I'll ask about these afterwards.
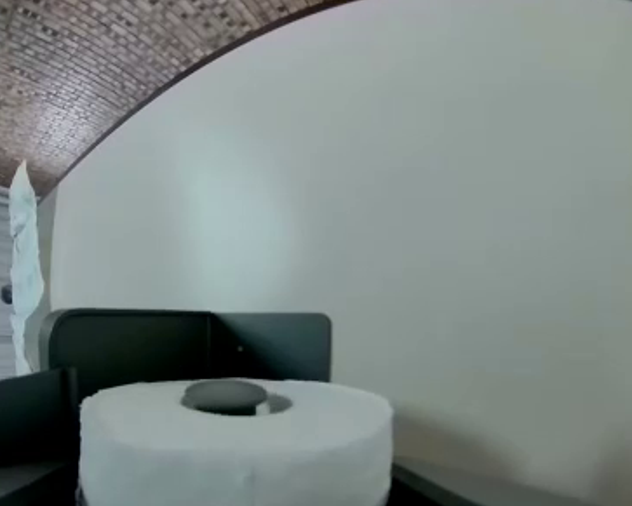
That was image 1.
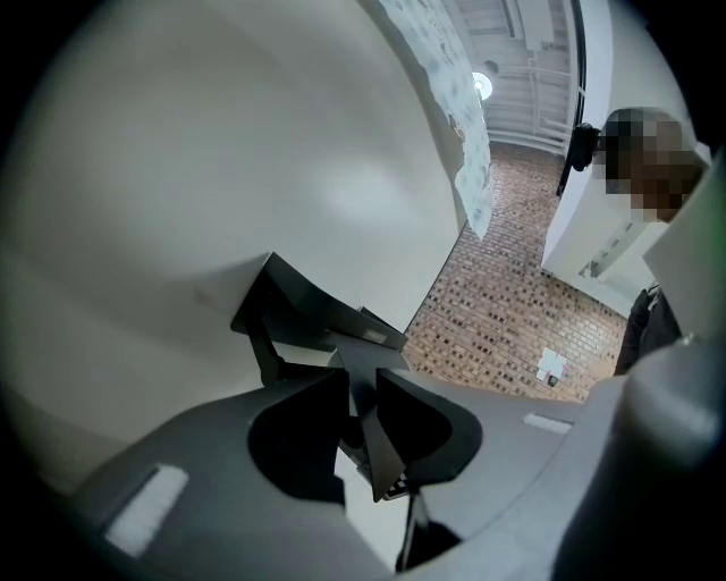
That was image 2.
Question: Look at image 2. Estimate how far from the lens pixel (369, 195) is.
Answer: 0.216 m

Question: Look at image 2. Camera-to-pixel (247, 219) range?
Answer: 0.134 m

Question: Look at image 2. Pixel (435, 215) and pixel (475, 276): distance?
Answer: 1.983 m

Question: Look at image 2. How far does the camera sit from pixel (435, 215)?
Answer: 0.349 m

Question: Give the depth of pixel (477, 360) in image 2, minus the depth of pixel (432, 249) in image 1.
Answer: 1.435 m

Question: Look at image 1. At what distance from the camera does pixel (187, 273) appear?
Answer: 0.175 m

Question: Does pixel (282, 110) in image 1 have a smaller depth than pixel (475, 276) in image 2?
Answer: Yes

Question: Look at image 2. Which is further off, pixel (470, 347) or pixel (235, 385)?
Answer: Pixel (470, 347)

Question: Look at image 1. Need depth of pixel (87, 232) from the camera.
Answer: 0.247 m

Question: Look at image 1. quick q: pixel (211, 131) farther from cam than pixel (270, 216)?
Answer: Yes

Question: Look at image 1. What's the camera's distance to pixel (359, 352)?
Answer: 0.128 m

